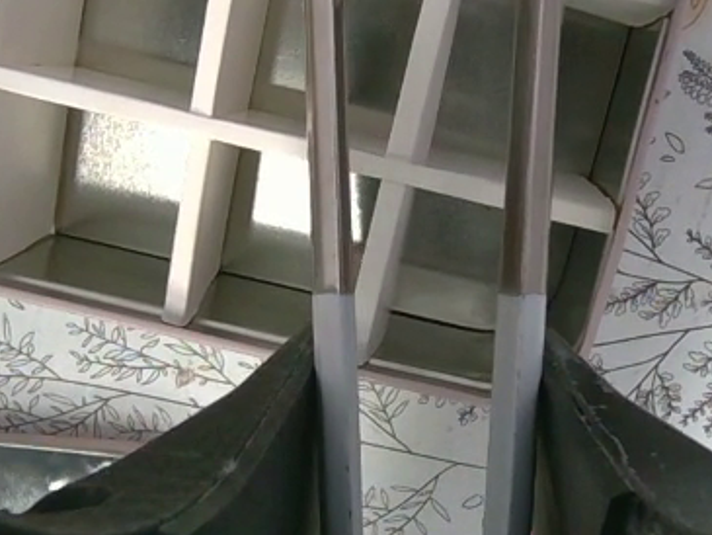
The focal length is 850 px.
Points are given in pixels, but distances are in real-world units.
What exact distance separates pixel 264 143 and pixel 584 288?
7.6 centimetres

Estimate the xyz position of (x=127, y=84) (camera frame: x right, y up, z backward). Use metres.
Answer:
(-0.051, 0.041, -0.194)

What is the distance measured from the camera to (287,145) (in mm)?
174

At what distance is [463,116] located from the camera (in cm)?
21.6

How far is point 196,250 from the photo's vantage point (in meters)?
0.19

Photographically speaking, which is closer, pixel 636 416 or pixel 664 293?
pixel 636 416

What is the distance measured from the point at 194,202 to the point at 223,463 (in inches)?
4.00

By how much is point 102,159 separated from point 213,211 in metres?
0.05

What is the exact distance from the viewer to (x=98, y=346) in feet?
0.81

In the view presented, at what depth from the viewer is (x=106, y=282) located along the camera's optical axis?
203 mm

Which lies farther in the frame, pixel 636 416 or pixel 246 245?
pixel 246 245

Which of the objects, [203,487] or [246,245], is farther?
[246,245]

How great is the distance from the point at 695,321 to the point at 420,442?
8.4 centimetres

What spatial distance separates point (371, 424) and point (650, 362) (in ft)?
0.26

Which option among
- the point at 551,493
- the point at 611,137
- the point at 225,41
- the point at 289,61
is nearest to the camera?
the point at 551,493

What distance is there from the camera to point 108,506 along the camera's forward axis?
2.91 inches

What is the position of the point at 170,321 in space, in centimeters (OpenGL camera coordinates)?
(-3.9, -1.1, -18.6)

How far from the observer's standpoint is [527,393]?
116 mm

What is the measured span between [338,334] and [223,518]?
48 millimetres

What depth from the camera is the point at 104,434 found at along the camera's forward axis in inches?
9.97

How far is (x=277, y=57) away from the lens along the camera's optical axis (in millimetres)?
219

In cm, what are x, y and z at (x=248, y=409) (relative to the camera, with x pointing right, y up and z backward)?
(-1.3, -1.7, -10.4)

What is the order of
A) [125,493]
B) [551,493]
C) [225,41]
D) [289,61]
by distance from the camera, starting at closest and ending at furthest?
[125,493] < [551,493] < [225,41] < [289,61]
